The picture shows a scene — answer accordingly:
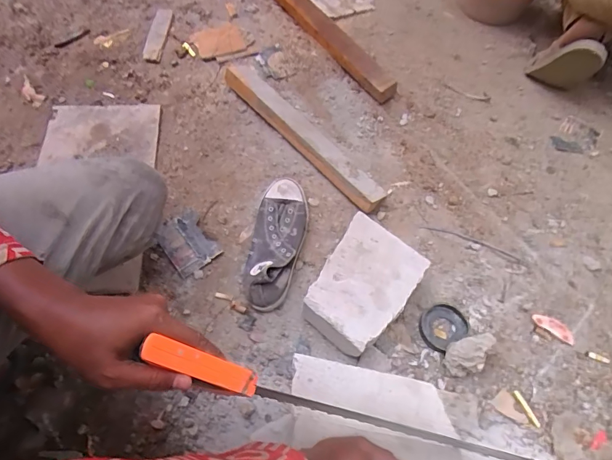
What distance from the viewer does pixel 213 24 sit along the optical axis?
1.157 metres

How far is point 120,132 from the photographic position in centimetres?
90.3

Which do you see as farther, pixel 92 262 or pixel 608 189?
pixel 608 189

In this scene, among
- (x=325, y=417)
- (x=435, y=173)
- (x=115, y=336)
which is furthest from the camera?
(x=435, y=173)

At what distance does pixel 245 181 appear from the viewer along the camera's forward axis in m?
0.865

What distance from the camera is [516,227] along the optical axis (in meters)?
0.825

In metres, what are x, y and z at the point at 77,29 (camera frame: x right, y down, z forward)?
(-0.658, -0.578, 1.144)

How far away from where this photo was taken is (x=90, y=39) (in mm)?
1118

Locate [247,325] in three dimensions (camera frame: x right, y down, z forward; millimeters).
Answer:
(-103, 169, 704)

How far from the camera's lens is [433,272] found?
767mm

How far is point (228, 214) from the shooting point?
0.817m

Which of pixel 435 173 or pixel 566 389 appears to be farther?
pixel 435 173

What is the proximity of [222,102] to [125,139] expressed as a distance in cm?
24.7

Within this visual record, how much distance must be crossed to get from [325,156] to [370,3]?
694 mm

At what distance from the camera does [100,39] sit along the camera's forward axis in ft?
3.667

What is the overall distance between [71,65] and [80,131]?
10.92 inches

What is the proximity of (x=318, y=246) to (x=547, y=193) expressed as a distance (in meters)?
0.528

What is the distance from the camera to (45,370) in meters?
0.645

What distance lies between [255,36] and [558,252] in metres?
0.935

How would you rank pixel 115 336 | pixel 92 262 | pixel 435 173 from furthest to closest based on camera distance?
1. pixel 435 173
2. pixel 92 262
3. pixel 115 336

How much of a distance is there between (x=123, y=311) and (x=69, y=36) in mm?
1122

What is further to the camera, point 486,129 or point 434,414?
point 486,129

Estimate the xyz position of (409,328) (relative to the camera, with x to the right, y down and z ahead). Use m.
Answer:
(0.183, 0.175, 0.705)
